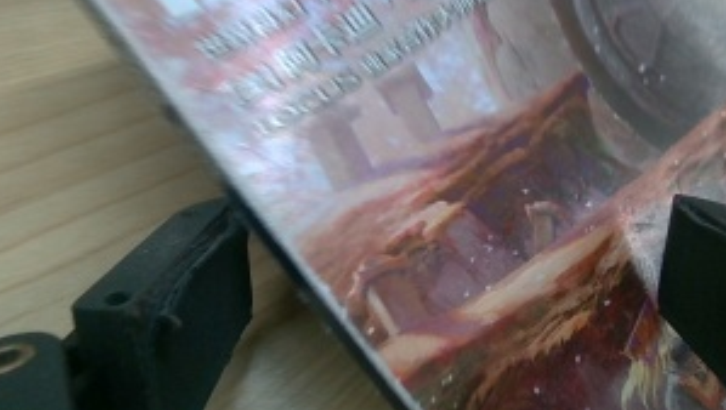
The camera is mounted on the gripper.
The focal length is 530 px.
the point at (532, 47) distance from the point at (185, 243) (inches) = 2.9
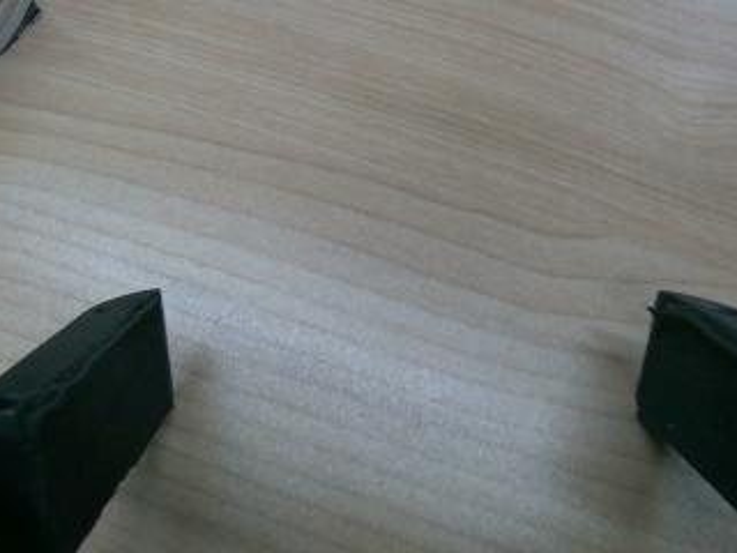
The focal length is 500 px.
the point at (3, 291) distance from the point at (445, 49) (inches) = 5.0
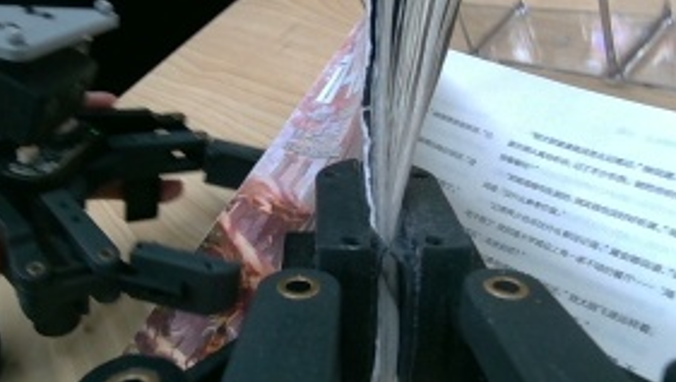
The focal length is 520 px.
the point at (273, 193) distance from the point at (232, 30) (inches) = 13.2
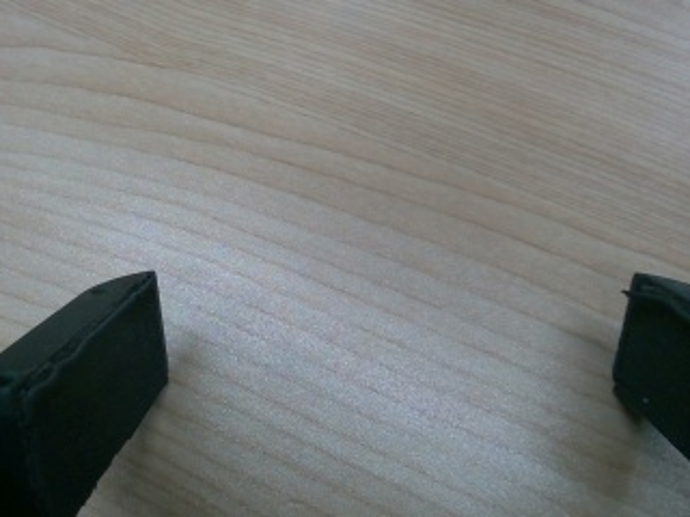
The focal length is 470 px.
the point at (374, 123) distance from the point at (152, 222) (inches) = 2.5
